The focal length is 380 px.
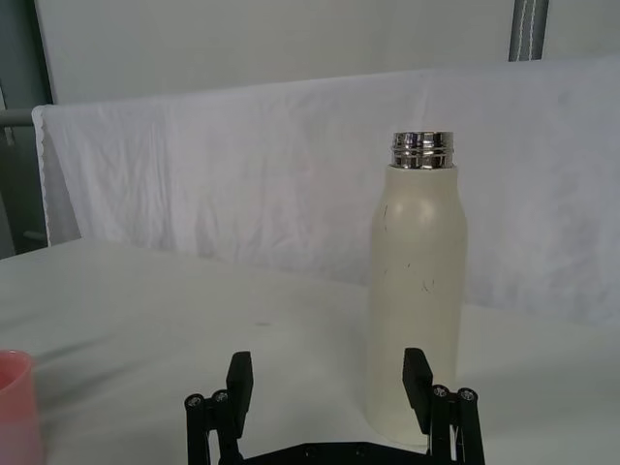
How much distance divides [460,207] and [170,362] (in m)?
0.330

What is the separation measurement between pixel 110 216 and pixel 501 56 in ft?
2.947

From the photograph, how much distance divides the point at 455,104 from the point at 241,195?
0.402 meters

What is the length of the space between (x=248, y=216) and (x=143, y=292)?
23.5 cm

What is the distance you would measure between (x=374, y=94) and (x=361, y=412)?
44.0cm

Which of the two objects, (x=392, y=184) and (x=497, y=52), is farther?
(x=497, y=52)

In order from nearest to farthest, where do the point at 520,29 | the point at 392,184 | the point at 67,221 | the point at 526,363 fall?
the point at 392,184 → the point at 526,363 → the point at 520,29 → the point at 67,221

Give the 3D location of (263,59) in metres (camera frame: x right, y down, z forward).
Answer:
(-0.115, -0.407, 0.861)

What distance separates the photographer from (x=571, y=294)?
1.724ft

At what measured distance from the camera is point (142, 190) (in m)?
0.841

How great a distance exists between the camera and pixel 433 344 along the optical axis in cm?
25.5

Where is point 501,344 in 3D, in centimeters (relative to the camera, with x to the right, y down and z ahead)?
(20.6, 11.6, 41.6)

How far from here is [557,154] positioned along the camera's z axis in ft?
1.606

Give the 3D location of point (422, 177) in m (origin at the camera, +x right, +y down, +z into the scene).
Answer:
(0.068, -0.038, 0.237)

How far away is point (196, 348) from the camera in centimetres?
42.9

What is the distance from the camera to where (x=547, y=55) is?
645mm

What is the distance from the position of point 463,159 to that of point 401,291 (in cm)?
36.4

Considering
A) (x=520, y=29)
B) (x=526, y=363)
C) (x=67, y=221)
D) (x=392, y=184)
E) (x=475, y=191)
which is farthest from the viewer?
(x=67, y=221)

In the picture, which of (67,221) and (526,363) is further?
(67,221)

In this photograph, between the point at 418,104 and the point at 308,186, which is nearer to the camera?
the point at 418,104

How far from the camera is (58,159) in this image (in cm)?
94.8

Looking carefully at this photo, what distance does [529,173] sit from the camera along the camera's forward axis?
0.508m

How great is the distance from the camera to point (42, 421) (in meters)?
0.321
